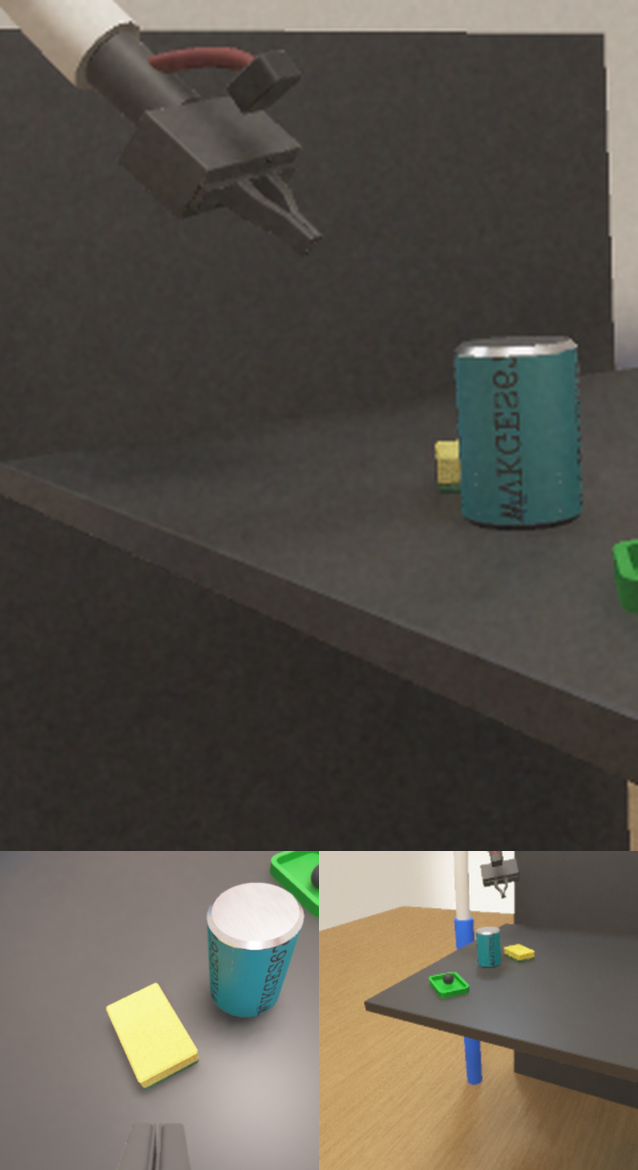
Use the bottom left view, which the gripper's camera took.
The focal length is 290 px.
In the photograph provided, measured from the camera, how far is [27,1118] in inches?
11.24

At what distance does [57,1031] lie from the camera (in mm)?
331

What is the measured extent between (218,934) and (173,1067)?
122 mm

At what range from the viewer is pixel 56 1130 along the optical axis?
0.902ft

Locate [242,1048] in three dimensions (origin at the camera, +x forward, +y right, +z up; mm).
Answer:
(283, 83, -37)

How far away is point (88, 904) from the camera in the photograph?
0.44 m

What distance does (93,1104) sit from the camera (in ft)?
0.92

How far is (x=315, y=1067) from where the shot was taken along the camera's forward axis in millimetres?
262

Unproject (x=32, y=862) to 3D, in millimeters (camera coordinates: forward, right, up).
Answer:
(528, -226, 265)

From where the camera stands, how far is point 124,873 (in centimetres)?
46.5

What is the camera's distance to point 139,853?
487 millimetres

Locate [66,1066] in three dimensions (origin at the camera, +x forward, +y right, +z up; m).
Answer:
(0.307, -0.096, -0.058)

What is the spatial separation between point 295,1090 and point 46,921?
396mm

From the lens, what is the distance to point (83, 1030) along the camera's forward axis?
1.071 feet
